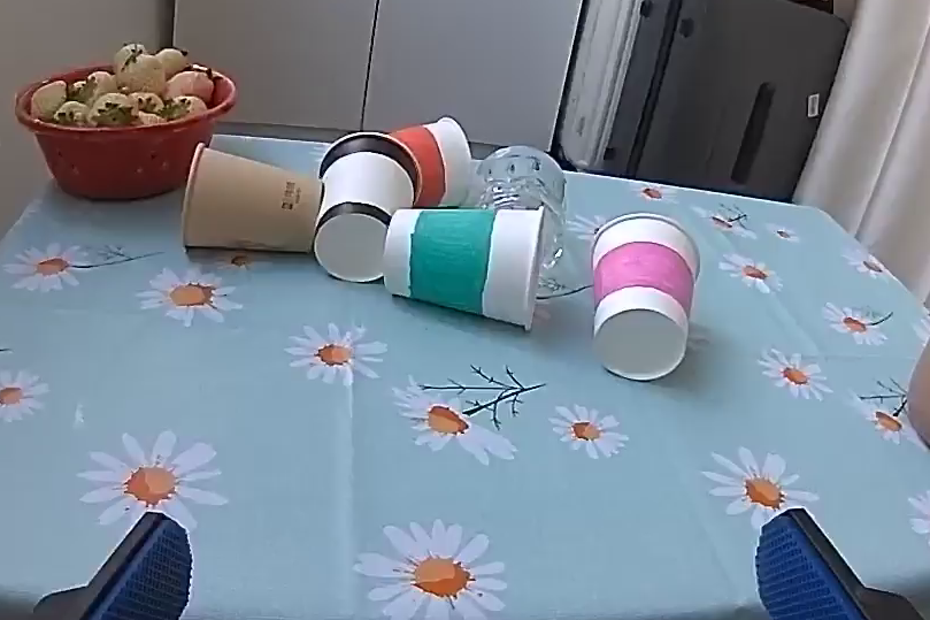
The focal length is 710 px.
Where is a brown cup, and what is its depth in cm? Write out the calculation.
Location: (245, 213)
Edge pixels: (243, 249), (258, 161)
Apparent size = √((258 - 243)² + (249 - 161)²) = 89 px
True size ≈ 5.9 cm
Depth = focal length · true size / apparent size = 710 · 5.9 / 89 = 47.1 cm
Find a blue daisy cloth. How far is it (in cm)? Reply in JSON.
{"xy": [361, 471], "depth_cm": 32.7}
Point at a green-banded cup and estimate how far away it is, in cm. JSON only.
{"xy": [465, 267], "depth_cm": 41.8}
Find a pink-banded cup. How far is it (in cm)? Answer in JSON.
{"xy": [642, 298], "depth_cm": 40.1}
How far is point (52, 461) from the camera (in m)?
0.285
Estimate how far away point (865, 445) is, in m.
0.408
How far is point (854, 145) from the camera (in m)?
1.283
